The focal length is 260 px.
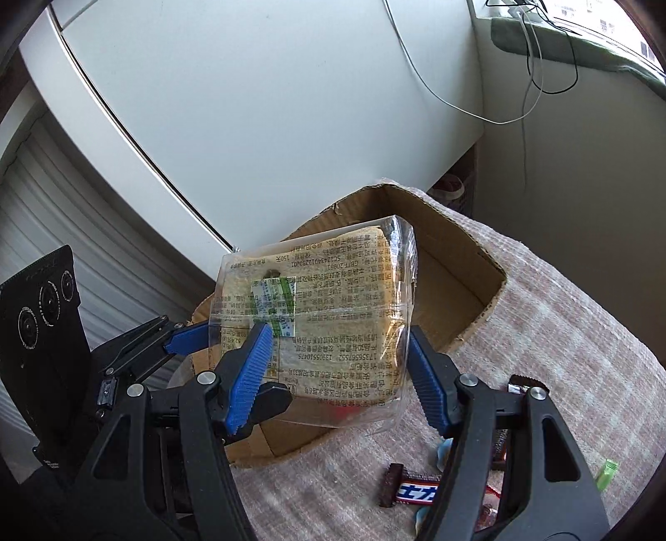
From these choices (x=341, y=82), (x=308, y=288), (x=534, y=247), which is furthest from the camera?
(x=534, y=247)

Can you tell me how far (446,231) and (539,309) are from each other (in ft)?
0.392

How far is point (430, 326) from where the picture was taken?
0.213 m

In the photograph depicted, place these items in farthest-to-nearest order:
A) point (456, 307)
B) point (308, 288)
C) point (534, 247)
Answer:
1. point (534, 247)
2. point (456, 307)
3. point (308, 288)

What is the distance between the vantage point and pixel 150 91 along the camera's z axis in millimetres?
139

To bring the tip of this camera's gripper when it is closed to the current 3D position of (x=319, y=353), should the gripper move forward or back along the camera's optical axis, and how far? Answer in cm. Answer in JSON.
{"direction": "back", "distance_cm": 1.9}

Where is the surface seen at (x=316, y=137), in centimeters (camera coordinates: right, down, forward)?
(-2.1, -14.7, 27.5)

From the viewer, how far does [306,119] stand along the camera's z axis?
0.835 ft

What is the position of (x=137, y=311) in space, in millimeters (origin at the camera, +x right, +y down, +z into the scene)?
(-349, 86, 352)

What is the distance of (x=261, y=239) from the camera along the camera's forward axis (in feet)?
0.993

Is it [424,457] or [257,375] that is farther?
[424,457]

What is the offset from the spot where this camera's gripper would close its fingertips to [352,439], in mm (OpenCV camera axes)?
(14, 113, 51)

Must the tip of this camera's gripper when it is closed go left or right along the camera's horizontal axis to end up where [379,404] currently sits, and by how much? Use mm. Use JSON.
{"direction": "right", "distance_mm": 18}

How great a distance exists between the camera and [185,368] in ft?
0.933

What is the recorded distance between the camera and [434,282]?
23.6 centimetres

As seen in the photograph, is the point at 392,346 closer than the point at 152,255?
Yes

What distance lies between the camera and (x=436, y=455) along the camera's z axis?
5.96 inches

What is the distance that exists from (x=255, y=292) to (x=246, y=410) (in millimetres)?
72

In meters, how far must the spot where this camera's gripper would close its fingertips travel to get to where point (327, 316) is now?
0.020

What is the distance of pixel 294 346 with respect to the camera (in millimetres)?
116

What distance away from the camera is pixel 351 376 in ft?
0.331

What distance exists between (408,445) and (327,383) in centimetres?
13.0

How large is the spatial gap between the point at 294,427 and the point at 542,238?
75.0cm

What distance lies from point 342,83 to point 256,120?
0.382 ft

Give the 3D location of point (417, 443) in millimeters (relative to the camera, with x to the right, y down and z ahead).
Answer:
(68, 147, 163)

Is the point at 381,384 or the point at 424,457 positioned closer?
the point at 381,384

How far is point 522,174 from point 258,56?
628mm
